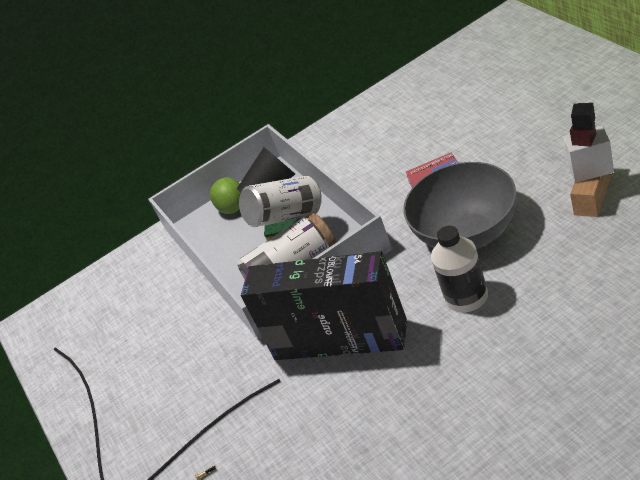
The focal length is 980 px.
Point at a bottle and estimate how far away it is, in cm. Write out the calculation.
Location: (458, 271)
Edges: (436, 275), (479, 262)
Apparent span = √((479 − 436)² + (275 − 262)²) = 45 px
Real span ≈ 6.3 cm
Distance = focal length × real span ÷ apparent span = 980 × 6.3 ÷ 45 = 137.2 cm
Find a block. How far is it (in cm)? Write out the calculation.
Location: (583, 116)
Edges: (583, 103), (583, 129)
Apparent span = 129 − 103 = 26 px
Real span ≈ 3.8 cm
Distance = focal length × real span ÷ apparent span = 980 × 3.8 ÷ 26 = 143.2 cm
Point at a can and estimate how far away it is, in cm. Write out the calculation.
Location: (279, 201)
Edges: (240, 208), (320, 192)
Apparent span = √((320 − 240)² + (208 − 192)²) = 82 px
Real span ≈ 13.1 cm
Distance = focal length × real span ÷ apparent span = 980 × 13.1 ÷ 82 = 156.6 cm
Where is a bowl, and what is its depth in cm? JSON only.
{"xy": [462, 202], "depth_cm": 158.0}
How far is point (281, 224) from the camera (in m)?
1.65
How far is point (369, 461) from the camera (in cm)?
129.2
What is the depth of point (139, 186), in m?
3.22
